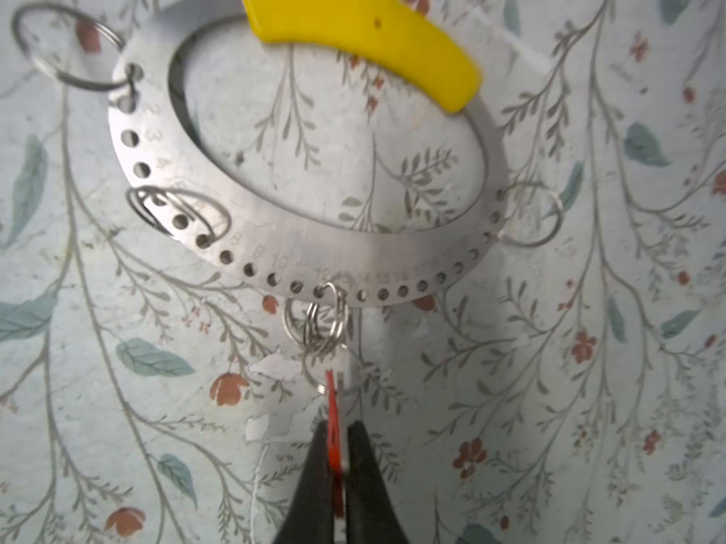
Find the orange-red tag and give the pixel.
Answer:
[332,400]

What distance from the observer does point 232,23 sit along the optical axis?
0.281ft

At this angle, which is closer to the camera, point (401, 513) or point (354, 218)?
point (354, 218)

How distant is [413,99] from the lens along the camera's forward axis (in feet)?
0.354

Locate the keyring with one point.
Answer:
(341, 313)

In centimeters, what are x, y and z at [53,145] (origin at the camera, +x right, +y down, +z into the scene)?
(-8.6, -3.3, 7.8)

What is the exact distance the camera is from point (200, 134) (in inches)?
3.49

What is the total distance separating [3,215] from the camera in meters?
0.077

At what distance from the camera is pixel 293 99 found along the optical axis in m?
0.095

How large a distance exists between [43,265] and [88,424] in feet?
0.165

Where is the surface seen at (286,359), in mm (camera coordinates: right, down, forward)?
(-29, 30, 112)

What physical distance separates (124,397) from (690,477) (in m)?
0.322

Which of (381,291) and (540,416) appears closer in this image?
(381,291)

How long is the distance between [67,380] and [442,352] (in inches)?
5.25

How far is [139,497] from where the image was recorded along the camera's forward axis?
104mm

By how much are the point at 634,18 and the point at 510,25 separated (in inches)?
2.36

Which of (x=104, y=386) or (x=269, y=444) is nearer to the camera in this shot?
(x=104, y=386)

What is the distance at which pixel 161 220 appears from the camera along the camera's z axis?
90mm

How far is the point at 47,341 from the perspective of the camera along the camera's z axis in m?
0.086
